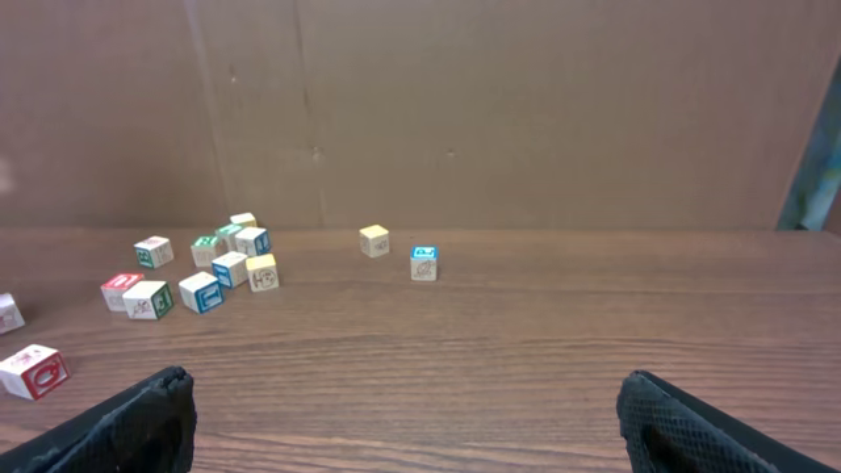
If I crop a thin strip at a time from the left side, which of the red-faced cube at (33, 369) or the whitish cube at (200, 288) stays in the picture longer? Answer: The whitish cube
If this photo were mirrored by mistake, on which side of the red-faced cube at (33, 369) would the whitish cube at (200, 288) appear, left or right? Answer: Left
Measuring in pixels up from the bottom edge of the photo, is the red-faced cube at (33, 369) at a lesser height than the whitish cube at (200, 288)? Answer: Yes
